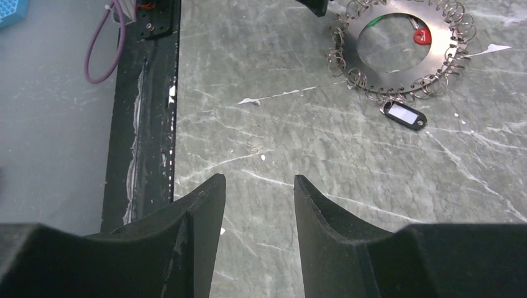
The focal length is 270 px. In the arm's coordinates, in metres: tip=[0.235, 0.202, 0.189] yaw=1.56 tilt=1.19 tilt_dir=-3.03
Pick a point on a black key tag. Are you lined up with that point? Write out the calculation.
Black key tag: at (407, 116)
Spot straight below the gripper: (308, 207)
Gap right in the picture ≈ 0.119 m
Gap up in the picture ≈ 0.099 m
Picture right, in the arm's axes = (cos(yaw), sin(yaw)) = (cos(1.56), sin(1.56)) = (0.011, 1.000)
Picture up, in the arm's axes = (-sin(yaw), cos(yaw)) = (-1.000, 0.011)
Move = gap right * picture right + gap up * picture up = 0.119 * (0.011, 1.000) + 0.099 * (-1.000, 0.011) = (-0.098, 0.120) m
Target = tip + move = (0.235, 0.202) + (-0.098, 0.120) = (0.137, 0.322) m
Length of the move = sqrt((-0.098)^2 + 0.120^2) = 0.155 m
Lined up (within 0.02 m)? 0.155 >= 0.02, so no
